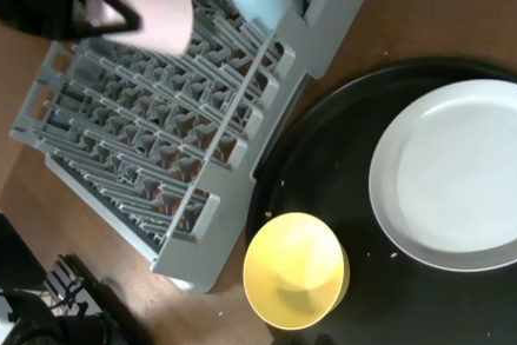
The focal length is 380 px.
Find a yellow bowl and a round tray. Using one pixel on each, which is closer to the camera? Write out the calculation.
Yellow bowl: pixel (296, 272), depth: about 44.2 cm
Round tray: pixel (455, 340), depth: about 35.1 cm
Comparison: 35.1 < 44.2
Closer: round tray
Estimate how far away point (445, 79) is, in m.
0.41
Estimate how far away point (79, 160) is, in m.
0.66
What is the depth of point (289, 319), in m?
0.40
